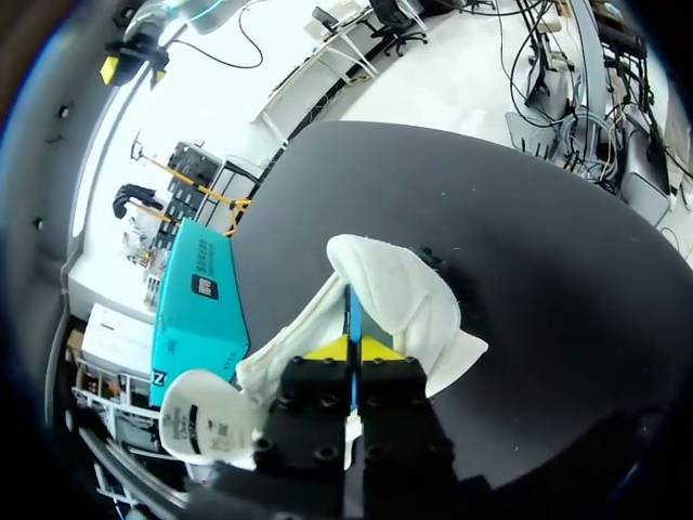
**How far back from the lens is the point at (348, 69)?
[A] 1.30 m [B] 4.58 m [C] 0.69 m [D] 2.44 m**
D

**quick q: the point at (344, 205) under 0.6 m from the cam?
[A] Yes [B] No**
A

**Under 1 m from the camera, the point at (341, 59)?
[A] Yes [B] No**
B

